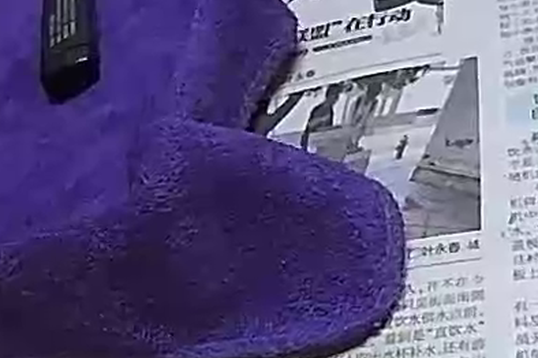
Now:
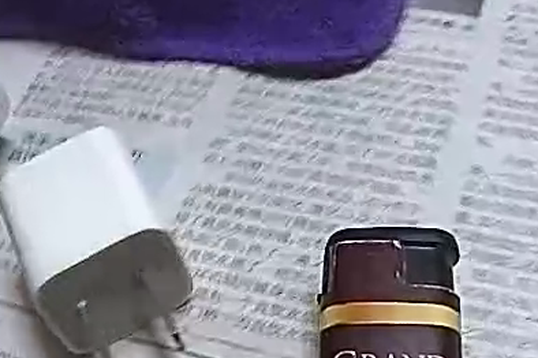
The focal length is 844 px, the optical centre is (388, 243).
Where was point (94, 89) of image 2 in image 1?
out of view
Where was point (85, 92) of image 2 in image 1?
out of view
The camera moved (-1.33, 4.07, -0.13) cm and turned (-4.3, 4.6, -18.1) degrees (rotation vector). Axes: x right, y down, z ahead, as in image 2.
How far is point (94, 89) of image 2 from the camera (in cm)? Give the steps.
Same point in image 1: out of view, so can't triangulate
Estimated depth ≈ 19.3 cm
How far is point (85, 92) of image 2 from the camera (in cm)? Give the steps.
Same point in image 1: out of view, so can't triangulate
Estimated depth ≈ 19.2 cm
